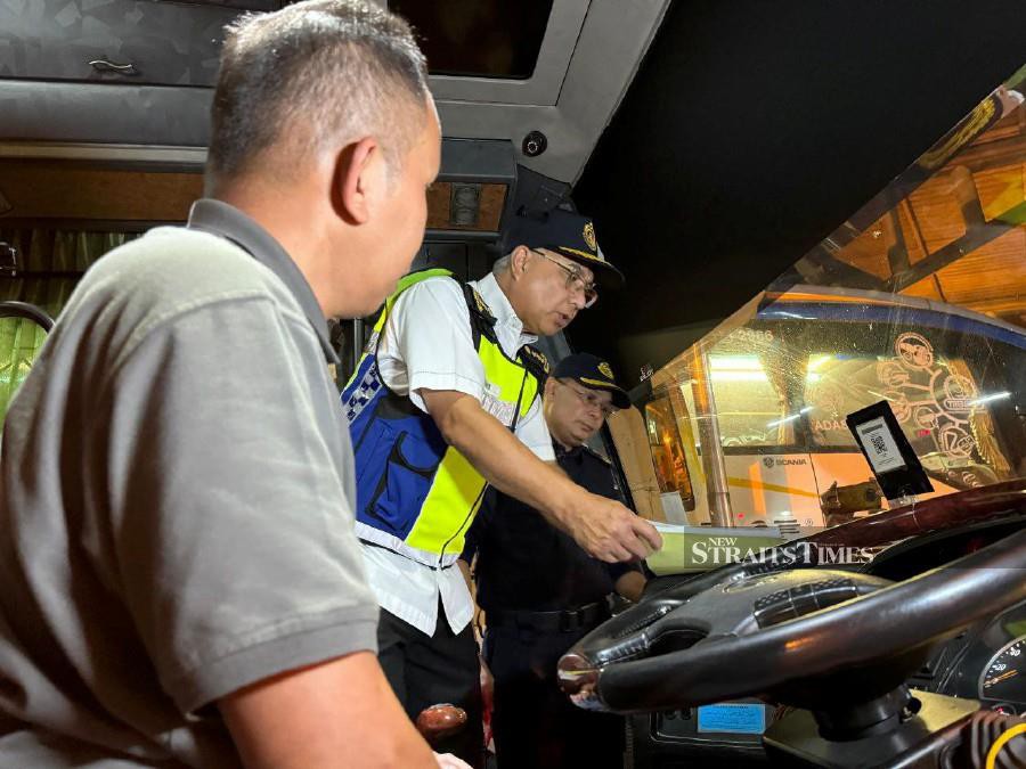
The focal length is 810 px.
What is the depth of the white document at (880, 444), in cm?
97.8
